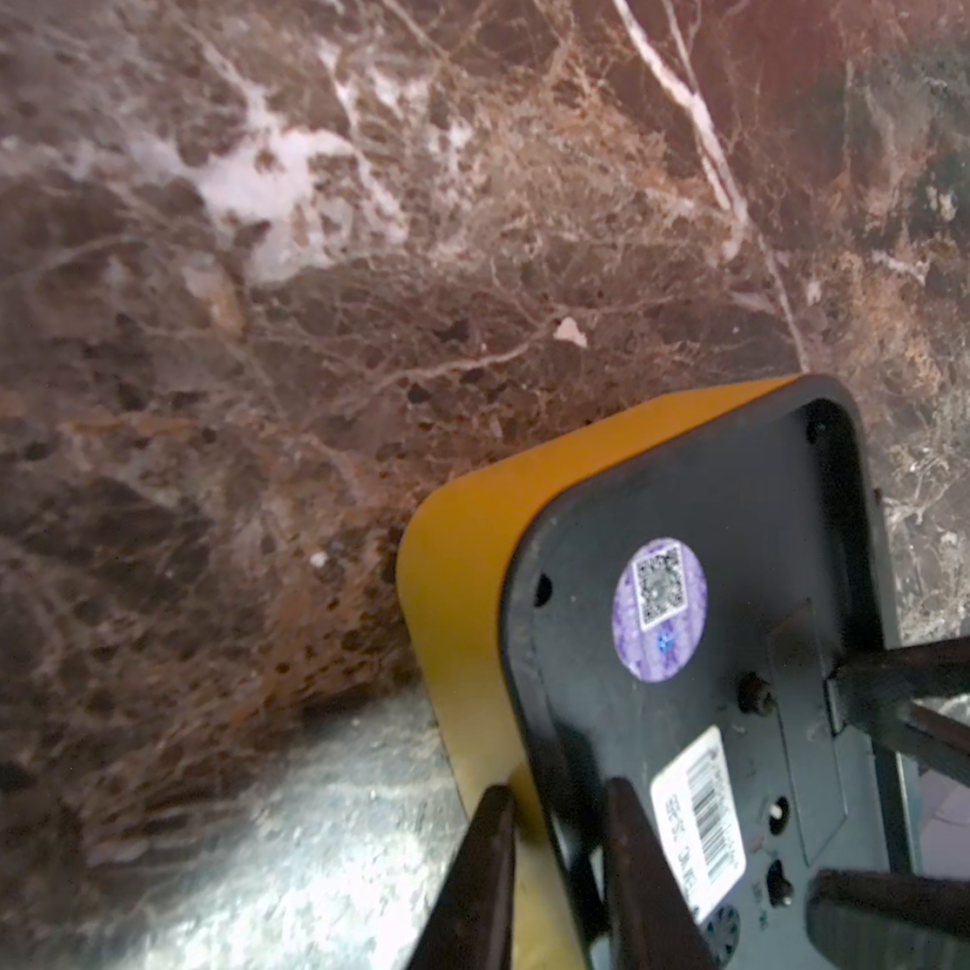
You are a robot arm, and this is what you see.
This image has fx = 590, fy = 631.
> In standard image coordinates, where y grows downward, which of the white barcode label at column 699, row 831 or the round purple sticker at column 658, row 616 has the smaller y value?
The round purple sticker
> If a printed copy of the photo were rotated by 180 degrees twice, where would the round purple sticker at column 658, row 616 be, left or right?
Right
